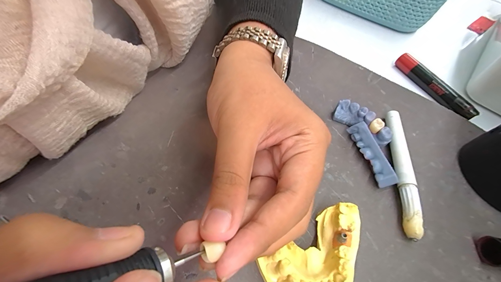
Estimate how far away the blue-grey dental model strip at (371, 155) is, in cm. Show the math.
Opposite edges: (355, 124), (390, 185)
Actual size across the view ≈ 5.6 cm
Size in pixels = √((390 - 355)² + (185 - 124)²) = 70 px
Focal length ≈ 220 px
Distance = focal length · actual size / size in pixels = 220 · 5.6 / 70 = 17.6 cm
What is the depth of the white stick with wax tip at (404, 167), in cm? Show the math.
Opposite edges: (395, 110), (415, 240)
Actual size across the view ≈ 10.2 cm
Size in pixels = √((415 - 395)² + (240 - 110)²) = 132 px
Distance = focal length · actual size / size in pixels = 220 · 10.2 / 132 = 17.0 cm
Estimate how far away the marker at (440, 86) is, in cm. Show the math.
Opposite edges: (398, 57), (473, 117)
Actual size across the view ≈ 9.6 cm
Size in pixels = √((473 - 398)² + (117 - 57)²) = 96 px
Distance = focal length · actual size / size in pixels = 220 · 9.6 / 96 = 22.0 cm
